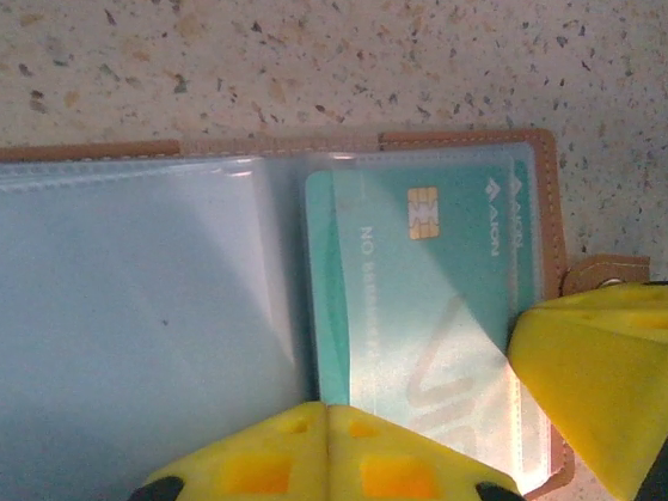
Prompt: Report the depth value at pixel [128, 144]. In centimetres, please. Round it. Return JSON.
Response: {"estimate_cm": 8}

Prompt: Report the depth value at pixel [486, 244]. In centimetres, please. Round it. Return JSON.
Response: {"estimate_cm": 11}

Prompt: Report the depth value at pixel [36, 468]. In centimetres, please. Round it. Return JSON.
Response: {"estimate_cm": 7}

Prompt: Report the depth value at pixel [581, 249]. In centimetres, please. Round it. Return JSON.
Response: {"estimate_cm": 14}

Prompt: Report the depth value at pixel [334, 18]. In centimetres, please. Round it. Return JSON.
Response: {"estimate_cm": 10}

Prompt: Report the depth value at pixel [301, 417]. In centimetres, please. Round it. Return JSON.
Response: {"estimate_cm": 8}

